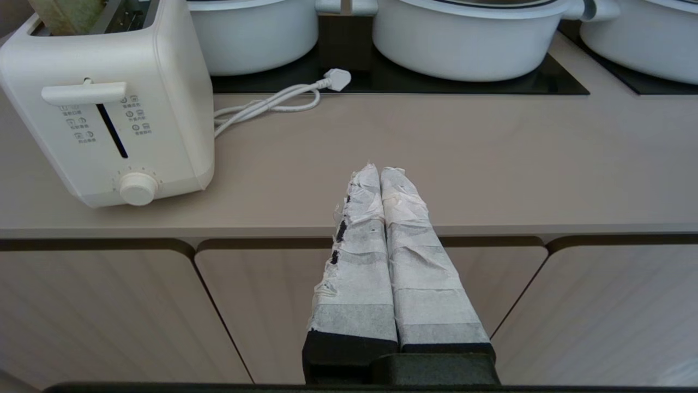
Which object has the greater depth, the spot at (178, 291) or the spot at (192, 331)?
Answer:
The spot at (192, 331).
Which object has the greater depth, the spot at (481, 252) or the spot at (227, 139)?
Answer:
The spot at (227, 139).
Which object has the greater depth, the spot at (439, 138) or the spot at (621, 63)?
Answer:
The spot at (621, 63).
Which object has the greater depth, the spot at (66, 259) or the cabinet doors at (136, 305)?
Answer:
The cabinet doors at (136, 305).
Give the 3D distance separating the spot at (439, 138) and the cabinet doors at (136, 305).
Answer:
0.464 metres.
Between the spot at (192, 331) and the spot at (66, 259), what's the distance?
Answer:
0.200 metres.
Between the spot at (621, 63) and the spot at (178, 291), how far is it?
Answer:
0.812 metres.
